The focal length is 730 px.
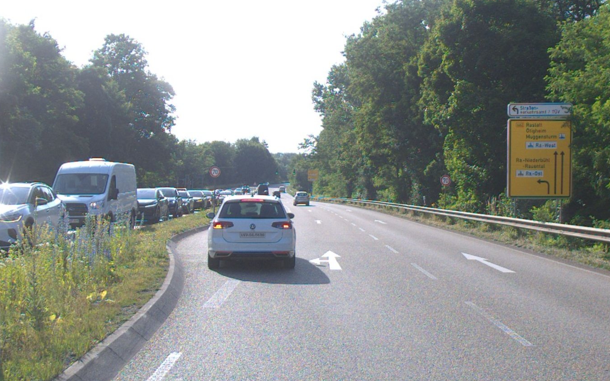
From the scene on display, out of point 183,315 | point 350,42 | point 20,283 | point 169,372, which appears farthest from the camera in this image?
point 350,42

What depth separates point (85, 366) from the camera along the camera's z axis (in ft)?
19.2

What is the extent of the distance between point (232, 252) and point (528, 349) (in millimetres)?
7192

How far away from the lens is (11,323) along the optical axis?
6.14 meters

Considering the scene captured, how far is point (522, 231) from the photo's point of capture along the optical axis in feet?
83.7

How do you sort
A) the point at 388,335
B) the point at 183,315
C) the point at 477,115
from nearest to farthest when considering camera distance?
the point at 388,335 → the point at 183,315 → the point at 477,115

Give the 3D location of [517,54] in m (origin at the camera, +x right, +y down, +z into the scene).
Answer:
(11.03, -6.73, 37.73)

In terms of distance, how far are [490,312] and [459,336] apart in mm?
1691

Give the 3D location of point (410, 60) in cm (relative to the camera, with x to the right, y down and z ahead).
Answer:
(780, -912, 5363)

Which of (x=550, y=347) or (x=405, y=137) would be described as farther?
(x=405, y=137)

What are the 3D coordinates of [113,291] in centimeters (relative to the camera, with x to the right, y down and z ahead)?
(-256, 129, 981)

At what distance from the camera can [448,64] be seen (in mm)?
41124

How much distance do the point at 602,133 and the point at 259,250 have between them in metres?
18.8

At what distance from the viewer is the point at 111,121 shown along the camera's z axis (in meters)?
78.7

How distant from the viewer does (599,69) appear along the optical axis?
25.7 meters

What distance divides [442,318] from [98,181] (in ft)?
60.6

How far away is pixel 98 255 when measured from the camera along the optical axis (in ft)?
36.7

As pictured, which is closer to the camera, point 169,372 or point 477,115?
point 169,372

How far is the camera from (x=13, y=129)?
4750 cm

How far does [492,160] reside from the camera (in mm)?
39416

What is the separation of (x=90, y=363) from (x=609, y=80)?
2415 centimetres

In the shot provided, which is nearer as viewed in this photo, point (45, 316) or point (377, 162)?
point (45, 316)

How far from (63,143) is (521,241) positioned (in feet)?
149
